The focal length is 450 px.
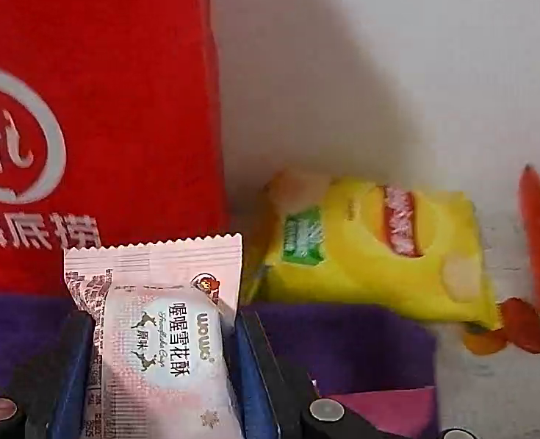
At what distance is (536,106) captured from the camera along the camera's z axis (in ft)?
1.102

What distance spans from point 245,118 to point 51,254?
16.8 centimetres

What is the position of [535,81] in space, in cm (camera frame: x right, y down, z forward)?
(22.9, -10.9, 32.1)

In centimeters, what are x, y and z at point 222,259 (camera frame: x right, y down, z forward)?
(-1.3, 1.1, 13.0)

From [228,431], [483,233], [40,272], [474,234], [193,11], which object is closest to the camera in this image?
[228,431]

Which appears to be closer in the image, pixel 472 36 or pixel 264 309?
pixel 264 309

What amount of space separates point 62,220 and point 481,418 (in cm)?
28.2

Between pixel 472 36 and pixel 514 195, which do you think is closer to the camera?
pixel 472 36

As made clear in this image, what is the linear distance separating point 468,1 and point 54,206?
1.005 ft

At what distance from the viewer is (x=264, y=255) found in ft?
0.941

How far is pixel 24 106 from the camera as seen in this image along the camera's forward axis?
0.174m

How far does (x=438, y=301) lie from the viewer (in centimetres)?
28.4

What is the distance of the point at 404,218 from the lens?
12.29 inches

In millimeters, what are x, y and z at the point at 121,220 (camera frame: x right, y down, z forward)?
(-76, 1, 224)

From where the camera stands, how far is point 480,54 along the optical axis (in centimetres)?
30.6

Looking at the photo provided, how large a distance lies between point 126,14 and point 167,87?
3.4 cm

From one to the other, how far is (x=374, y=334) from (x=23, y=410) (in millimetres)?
224

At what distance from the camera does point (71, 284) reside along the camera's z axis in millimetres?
122

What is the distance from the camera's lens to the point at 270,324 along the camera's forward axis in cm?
26.5

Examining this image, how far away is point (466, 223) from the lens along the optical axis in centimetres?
32.3

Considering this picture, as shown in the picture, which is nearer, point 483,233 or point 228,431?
point 228,431

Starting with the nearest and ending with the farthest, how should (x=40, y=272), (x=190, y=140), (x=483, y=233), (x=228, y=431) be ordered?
(x=228, y=431)
(x=190, y=140)
(x=40, y=272)
(x=483, y=233)
